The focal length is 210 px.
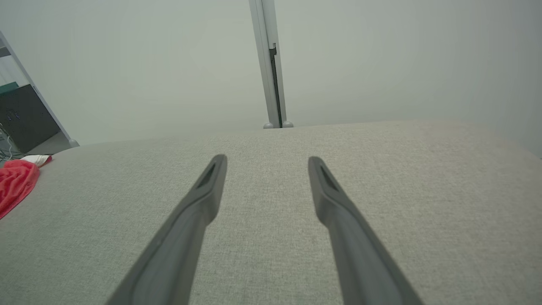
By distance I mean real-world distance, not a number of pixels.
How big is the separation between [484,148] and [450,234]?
20.0 cm

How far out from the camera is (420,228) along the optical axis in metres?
0.206

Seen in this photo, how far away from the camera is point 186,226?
6.7 cm

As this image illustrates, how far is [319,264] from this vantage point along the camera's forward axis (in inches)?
7.51

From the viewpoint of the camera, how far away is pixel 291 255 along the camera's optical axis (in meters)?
0.201

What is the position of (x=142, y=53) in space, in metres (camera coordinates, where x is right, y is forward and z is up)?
(-0.431, 0.690, 0.325)

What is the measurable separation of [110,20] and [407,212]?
0.923 meters

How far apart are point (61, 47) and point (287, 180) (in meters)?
0.984

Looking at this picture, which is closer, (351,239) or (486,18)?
(351,239)

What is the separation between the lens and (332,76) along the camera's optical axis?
0.642m

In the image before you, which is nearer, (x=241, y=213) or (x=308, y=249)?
(x=308, y=249)

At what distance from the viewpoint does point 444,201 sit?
0.229m

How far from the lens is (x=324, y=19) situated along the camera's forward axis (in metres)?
0.565

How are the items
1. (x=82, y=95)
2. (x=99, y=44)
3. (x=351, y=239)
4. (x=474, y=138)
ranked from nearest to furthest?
(x=351, y=239) < (x=474, y=138) < (x=99, y=44) < (x=82, y=95)

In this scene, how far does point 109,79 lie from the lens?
762 millimetres

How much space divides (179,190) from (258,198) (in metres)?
0.124

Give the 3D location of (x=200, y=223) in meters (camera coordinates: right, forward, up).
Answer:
(-0.025, 0.073, -0.026)
